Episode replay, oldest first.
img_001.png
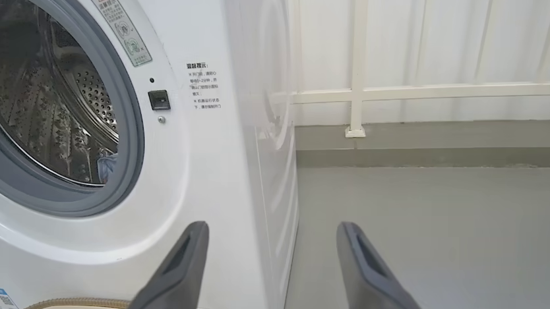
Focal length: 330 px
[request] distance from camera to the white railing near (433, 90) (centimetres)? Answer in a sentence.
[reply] The white railing near (433, 90) sits about 104.6 cm away.
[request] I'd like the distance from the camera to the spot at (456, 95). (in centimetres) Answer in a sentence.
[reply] Its depth is about 104.5 cm.
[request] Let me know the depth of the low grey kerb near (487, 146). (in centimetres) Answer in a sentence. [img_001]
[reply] The low grey kerb near (487, 146) sits about 100.1 cm away.
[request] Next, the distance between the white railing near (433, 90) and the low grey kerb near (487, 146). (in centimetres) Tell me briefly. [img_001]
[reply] About 23.4 cm, straight-line.
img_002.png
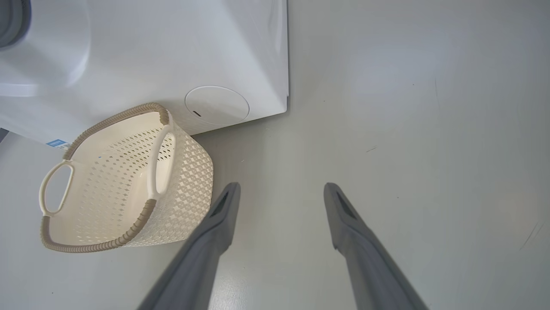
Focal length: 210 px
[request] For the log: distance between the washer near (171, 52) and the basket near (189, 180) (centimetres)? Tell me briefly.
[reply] About 18.1 cm, straight-line.
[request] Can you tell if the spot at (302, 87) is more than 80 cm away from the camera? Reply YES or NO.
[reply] NO.
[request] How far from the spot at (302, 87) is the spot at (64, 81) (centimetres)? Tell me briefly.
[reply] approx 38.8 cm
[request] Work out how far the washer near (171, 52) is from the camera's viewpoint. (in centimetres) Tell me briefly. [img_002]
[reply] Depth: 25.4 cm.
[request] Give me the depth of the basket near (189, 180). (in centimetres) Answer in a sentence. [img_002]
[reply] Its depth is about 32.3 cm.
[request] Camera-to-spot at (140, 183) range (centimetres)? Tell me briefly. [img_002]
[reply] Somewhere near 49.3 cm.
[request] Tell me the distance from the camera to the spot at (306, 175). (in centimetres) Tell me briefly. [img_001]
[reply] 108.8 cm, roughly.
